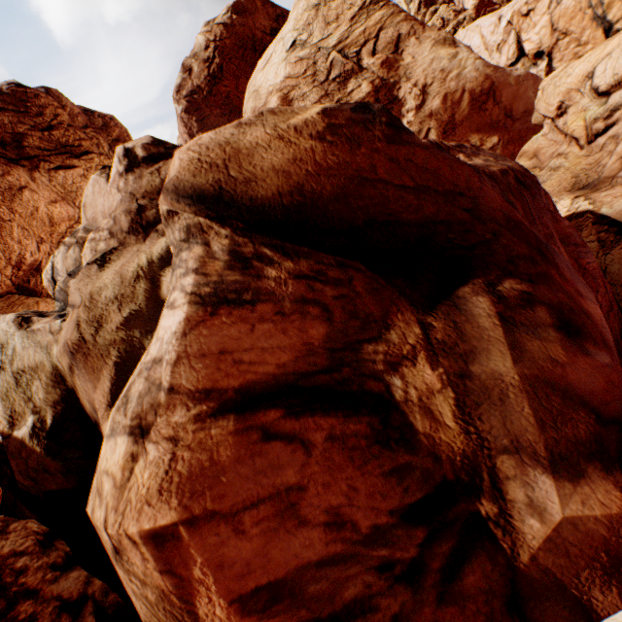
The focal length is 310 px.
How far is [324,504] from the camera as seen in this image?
355 cm

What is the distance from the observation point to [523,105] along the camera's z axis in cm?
2556

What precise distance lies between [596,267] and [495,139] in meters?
21.4

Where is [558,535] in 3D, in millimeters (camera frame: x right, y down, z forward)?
(2916, 2652, 3666)

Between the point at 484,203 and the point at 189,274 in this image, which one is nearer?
the point at 189,274

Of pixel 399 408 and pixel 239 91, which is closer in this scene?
pixel 399 408

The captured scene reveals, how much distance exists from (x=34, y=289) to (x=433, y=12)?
87.5 metres

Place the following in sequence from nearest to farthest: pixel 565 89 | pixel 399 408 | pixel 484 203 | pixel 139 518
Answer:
pixel 139 518 < pixel 399 408 < pixel 484 203 < pixel 565 89

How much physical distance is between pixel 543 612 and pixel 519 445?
1.87 m

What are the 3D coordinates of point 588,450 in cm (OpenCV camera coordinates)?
(347, 174, 389)

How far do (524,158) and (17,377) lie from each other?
28917mm

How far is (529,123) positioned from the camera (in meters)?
26.0

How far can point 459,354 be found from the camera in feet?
14.8

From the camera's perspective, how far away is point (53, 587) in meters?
5.59

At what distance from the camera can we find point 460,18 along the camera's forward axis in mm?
59938

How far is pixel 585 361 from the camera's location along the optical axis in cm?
460

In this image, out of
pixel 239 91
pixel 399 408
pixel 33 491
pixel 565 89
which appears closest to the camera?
pixel 399 408

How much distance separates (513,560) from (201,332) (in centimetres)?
474

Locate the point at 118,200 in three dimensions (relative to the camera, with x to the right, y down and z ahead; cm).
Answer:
(-514, -294, 828)

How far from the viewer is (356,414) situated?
4.31m

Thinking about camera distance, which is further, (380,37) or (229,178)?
(380,37)

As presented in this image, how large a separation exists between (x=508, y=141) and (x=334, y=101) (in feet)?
49.7

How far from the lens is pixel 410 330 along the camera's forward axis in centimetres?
478
